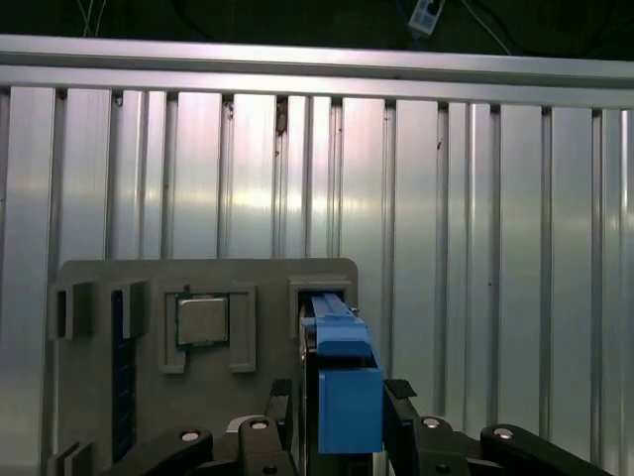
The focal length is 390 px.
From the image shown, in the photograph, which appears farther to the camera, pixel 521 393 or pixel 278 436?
pixel 521 393

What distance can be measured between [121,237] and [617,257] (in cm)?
36.8

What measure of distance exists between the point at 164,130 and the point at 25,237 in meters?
0.125

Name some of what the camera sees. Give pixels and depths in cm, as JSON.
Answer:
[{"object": "blue rail", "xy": [342, 381], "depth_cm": 12.4}]

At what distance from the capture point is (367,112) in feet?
0.949

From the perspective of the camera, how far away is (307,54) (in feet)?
0.944

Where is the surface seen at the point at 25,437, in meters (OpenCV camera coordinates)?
(-0.203, 0.137, 0.273)

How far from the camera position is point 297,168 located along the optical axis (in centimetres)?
28.6

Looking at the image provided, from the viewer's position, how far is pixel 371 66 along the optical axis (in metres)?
0.288

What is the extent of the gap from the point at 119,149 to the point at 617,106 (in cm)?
37.4

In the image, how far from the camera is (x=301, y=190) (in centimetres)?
28.6

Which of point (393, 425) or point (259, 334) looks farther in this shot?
point (259, 334)

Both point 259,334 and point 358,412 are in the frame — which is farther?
point 259,334

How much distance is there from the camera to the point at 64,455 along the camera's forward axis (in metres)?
0.252

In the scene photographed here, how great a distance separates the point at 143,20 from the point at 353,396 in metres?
1.315

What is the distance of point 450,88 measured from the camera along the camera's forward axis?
0.956 ft

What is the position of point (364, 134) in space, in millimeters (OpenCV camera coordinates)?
(36, -79, 289)

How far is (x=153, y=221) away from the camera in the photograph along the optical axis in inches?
11.05
